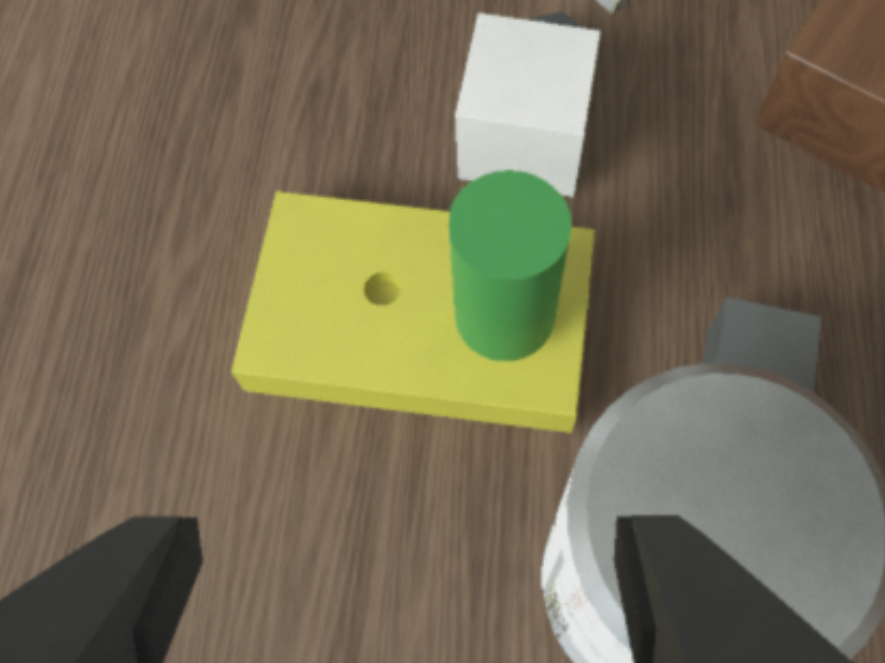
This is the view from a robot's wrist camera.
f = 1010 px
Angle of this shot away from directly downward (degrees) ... 21°
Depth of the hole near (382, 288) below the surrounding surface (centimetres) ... 0.8cm
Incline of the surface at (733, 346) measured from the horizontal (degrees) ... 1°
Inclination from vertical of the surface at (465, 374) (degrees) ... 90°
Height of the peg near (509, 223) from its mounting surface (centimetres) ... 6.7cm
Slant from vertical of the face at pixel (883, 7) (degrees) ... 90°
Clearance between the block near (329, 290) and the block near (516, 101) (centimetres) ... 2.3cm
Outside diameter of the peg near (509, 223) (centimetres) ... 3.4cm
